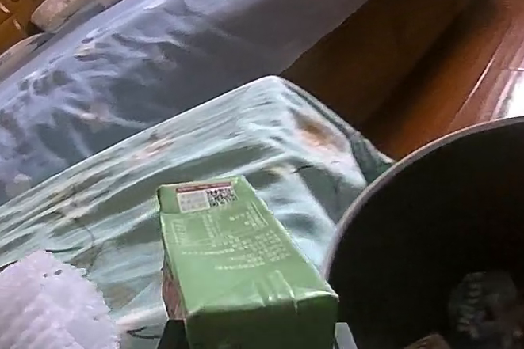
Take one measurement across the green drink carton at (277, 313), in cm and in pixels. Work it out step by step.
Physical size: about 3.1 cm
Endpoints: (186, 327), (337, 304)
Apparent size = sqrt((337 - 186)^2 + (327 - 304)^2) = 153 px
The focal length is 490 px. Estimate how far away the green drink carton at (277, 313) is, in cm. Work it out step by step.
Depth = focal length * physical size / apparent size = 490 * 3.1 / 153 = 9.9 cm
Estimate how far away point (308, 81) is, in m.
0.966
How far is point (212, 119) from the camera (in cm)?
41.6
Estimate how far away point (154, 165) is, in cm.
40.1
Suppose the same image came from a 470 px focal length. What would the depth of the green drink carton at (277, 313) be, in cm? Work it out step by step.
Depth = focal length * physical size / apparent size = 470 * 3.1 / 153 = 9.5 cm
